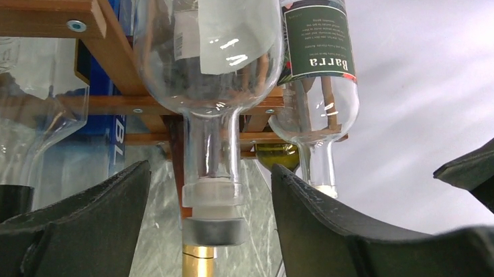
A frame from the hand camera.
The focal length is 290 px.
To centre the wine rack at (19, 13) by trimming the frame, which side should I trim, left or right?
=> right
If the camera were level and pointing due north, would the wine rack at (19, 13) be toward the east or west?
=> west
